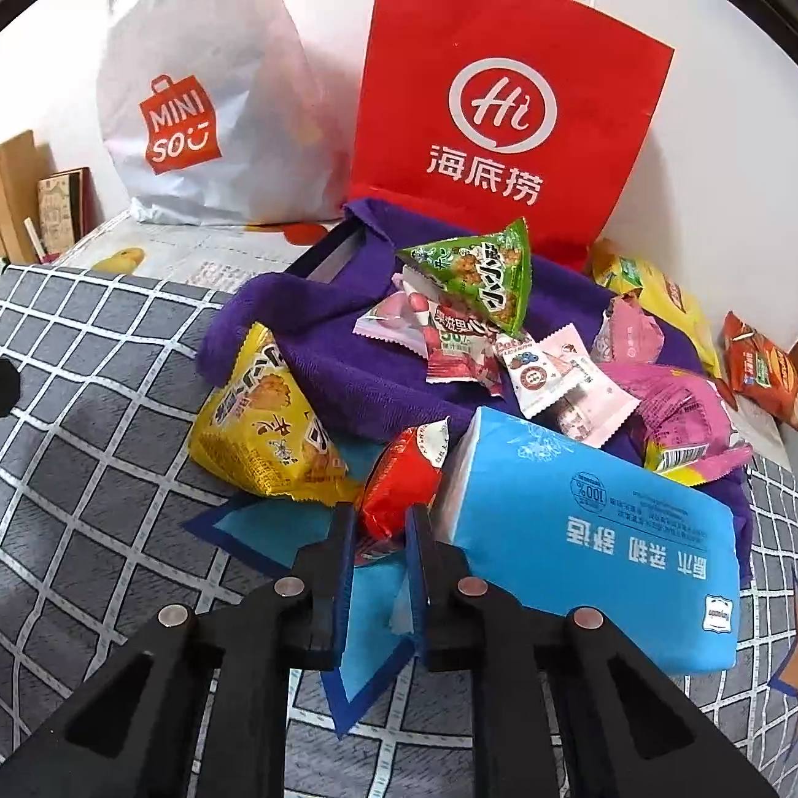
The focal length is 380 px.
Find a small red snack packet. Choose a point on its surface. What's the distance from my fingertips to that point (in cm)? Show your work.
Where the fingertips would meet: at (384, 522), depth ≈ 12.9 cm
Small red snack packet: at (400, 481), depth ≈ 12.8 cm
Ahead = object depth − fingertip depth = 12.8 − 12.9 = -0.1 cm
Right of the fingertips ≈ 0.6 cm
Down from the fingertips ≈ -1.5 cm
Straight-line distance = √(ahead² + right² + down²) = √((-0.1)² + 0.6² + (-1.5)²) = 1.6 cm
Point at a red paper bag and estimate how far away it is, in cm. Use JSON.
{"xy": [502, 123], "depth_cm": 21.4}
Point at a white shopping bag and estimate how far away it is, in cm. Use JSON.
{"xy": [214, 123], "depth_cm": 21.8}
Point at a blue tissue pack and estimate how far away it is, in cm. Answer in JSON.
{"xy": [595, 528], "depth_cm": 11.0}
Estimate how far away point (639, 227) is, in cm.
32.6
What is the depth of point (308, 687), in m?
0.117
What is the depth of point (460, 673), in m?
0.127
